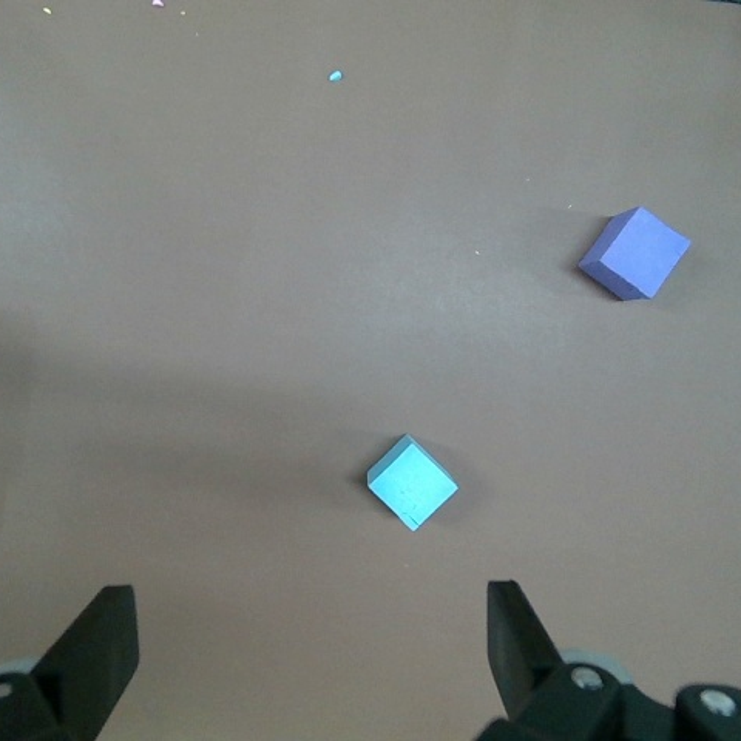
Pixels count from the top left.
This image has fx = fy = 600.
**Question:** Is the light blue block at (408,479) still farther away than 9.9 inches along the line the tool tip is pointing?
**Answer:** yep

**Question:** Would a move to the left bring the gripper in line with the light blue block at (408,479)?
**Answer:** nope

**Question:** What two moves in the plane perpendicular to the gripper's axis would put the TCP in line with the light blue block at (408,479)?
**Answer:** right: 2.6 inches, down: 3.3 inches

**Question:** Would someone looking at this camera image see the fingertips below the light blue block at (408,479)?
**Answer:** yep

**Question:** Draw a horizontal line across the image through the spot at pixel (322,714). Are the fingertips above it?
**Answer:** yep

